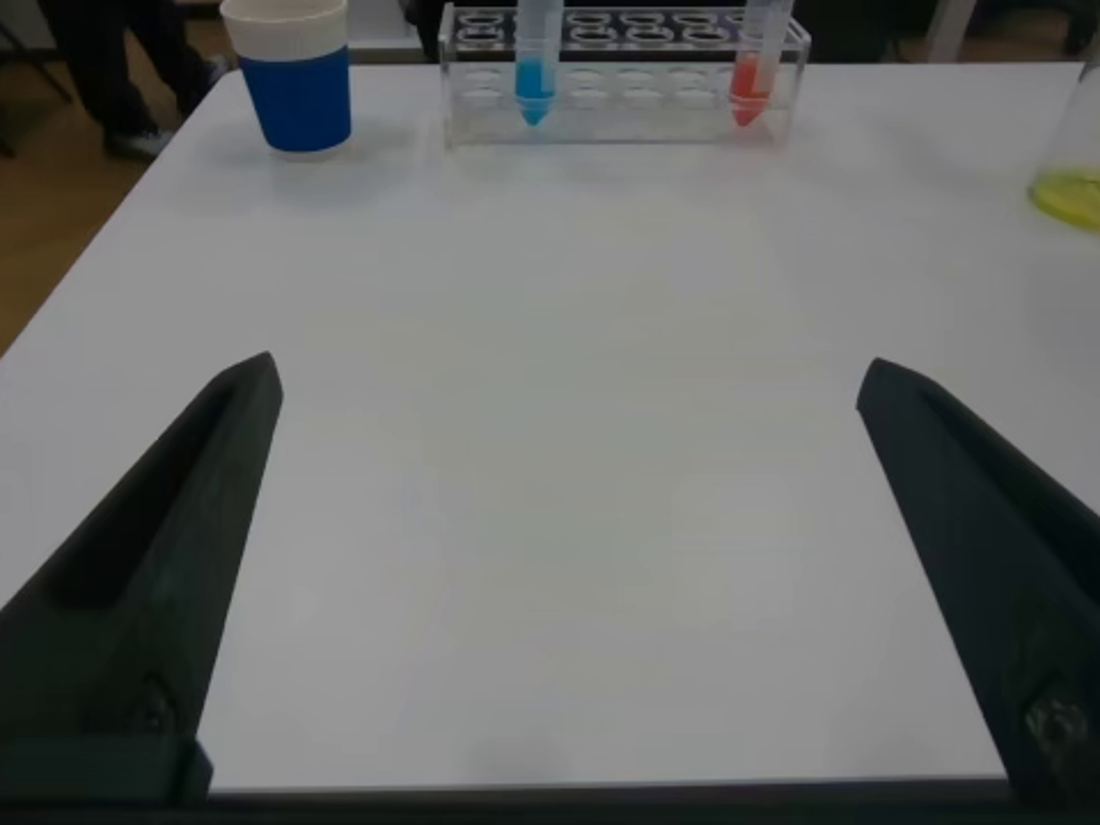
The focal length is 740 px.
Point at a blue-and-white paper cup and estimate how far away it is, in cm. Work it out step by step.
Location: (287, 33)
Edges: (245, 78), (346, 75)
Apparent span = sqrt((346 - 245)^2 + (78 - 75)^2) = 101 px
Actual span: about 6.2 cm
Depth = focal length * actual span / apparent span = 740 * 6.2 / 101 = 45.4 cm
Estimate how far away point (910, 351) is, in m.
0.352
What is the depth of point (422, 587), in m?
0.259
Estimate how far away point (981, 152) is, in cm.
51.1
